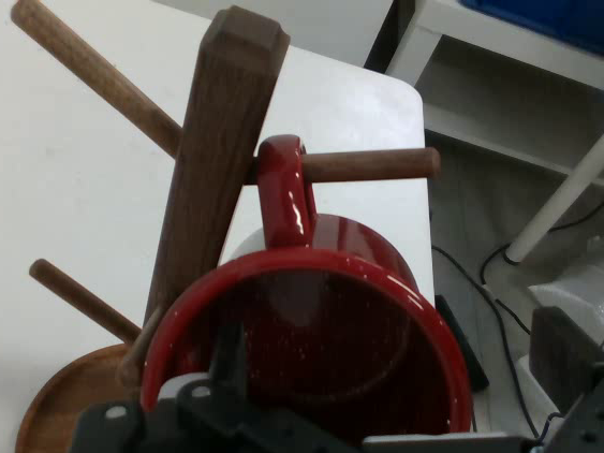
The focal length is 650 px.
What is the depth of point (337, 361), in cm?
27.2
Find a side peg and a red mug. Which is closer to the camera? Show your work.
Side peg: pixel (369, 166), depth: about 20.0 cm
Red mug: pixel (365, 321), depth: about 25.9 cm
Compare the depths: 20.0 < 25.9
Closer to the camera: side peg
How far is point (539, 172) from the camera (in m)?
1.610
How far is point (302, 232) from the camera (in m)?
0.193
